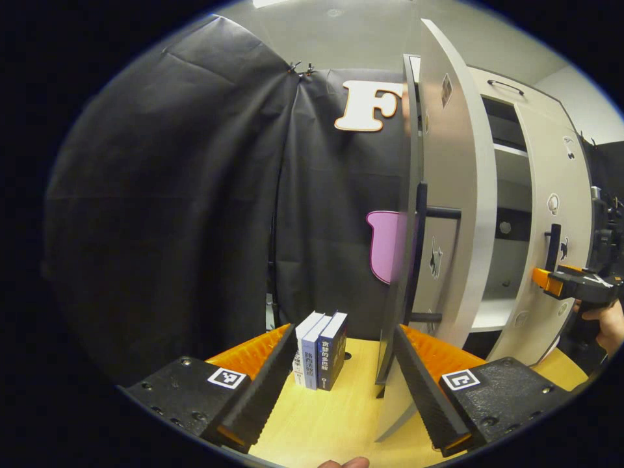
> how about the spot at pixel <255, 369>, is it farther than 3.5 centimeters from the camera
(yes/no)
Yes
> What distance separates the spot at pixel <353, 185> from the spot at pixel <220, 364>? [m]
0.70 meters
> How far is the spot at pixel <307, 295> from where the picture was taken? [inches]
30 inches
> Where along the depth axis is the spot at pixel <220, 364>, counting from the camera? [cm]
8 centimeters
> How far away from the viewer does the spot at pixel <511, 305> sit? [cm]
36 centimeters
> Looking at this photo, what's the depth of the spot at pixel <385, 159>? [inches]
26 inches
